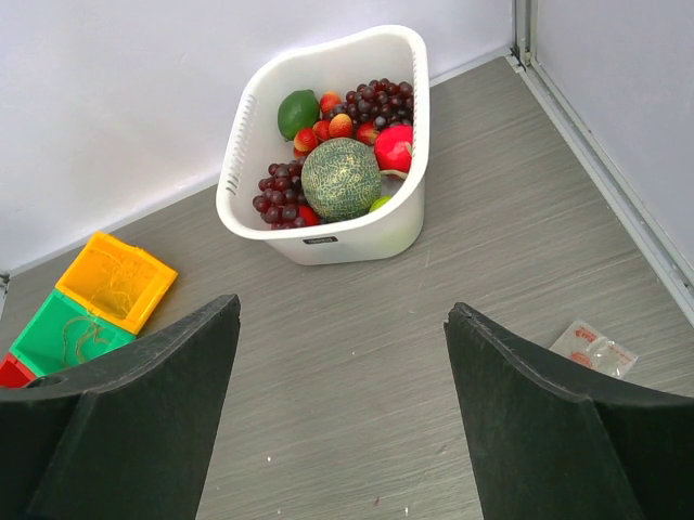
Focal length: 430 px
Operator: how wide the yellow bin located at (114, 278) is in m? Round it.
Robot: roughly 0.12 m
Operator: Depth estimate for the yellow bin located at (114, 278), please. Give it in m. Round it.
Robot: roughly 0.79 m
